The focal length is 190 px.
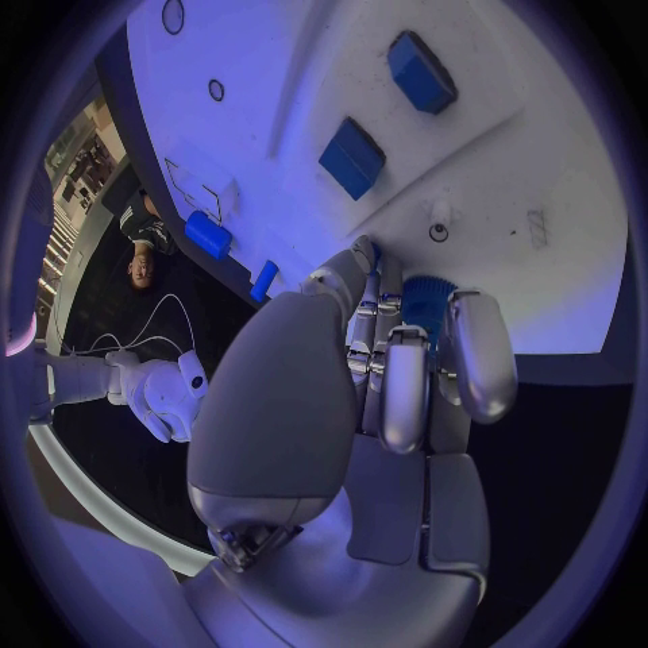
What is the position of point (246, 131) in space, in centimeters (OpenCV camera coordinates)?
(-4.6, -9.0, 7.8)

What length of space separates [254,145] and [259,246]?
0.115 m

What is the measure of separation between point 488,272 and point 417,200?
57 mm

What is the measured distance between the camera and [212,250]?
19.5cm

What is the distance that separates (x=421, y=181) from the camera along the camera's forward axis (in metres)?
0.068

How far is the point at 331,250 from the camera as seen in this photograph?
0.472 feet

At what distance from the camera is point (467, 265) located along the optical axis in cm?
8.9

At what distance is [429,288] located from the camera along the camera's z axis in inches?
4.47

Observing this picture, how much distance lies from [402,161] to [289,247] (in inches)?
4.99

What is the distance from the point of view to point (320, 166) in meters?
0.081

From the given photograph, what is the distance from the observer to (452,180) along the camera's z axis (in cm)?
5.9

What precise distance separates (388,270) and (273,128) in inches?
3.94

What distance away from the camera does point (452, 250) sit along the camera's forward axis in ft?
0.290

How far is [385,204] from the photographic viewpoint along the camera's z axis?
8.8 cm

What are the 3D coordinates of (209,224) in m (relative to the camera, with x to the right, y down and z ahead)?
(-0.144, -0.099, 0.187)

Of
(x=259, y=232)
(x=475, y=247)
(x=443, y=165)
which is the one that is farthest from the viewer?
(x=259, y=232)

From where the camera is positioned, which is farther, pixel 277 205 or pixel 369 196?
pixel 277 205

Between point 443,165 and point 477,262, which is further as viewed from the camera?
point 477,262

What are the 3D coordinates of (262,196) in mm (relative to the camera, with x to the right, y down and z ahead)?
(-50, -81, 126)

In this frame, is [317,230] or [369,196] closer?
[369,196]

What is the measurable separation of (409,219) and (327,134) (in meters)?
0.056

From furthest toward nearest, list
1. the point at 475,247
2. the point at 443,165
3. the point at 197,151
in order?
the point at 197,151
the point at 475,247
the point at 443,165
